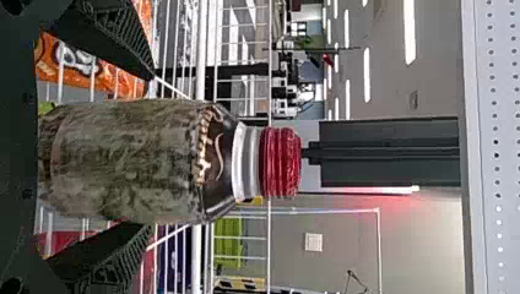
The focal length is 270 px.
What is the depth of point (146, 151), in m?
0.115
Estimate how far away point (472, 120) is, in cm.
32.1
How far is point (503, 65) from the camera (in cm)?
32.1
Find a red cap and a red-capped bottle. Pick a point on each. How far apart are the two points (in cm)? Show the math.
Red cap: at (280, 141), depth: about 12.7 cm
Red-capped bottle: at (149, 162), depth: about 11.4 cm
Offset across the image: about 5.8 cm
Depth offset = 12.7 - 11.4 = 1.3 cm
Distance = sqrt(offset across the image^2 + depth offset^2) = sqrt(5.8^2 + 1.3^2) = 5.9 cm
